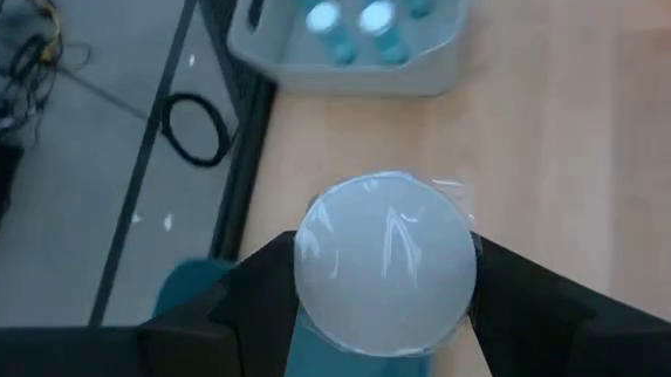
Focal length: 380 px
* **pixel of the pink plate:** Not visible.
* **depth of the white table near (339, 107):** No white table in view.
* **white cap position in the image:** (385, 276)
